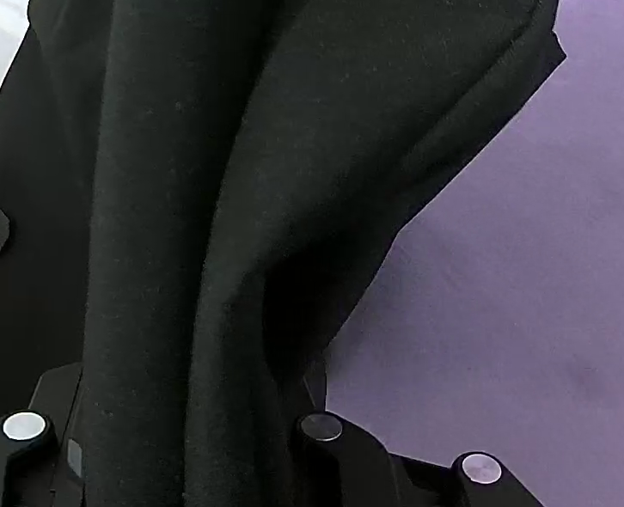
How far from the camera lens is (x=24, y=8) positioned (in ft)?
2.880

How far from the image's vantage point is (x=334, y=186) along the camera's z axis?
0.077m

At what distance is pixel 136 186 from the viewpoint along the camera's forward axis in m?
0.069

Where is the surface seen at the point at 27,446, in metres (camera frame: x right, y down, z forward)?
(-0.045, 0.034, 0.076)

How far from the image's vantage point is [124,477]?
7.1 centimetres

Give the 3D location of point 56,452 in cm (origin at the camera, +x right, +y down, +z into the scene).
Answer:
(-4.2, 3.6, 8.1)

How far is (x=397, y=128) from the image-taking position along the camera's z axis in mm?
80

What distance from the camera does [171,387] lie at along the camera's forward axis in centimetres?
7.3

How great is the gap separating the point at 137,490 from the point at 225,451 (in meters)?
0.015

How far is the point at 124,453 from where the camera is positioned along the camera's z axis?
7.1cm

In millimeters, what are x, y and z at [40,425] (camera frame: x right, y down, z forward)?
(-46, 32, 81)

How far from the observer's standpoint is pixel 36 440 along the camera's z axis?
78 mm

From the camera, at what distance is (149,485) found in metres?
0.072

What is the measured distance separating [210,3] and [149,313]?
1.75 inches
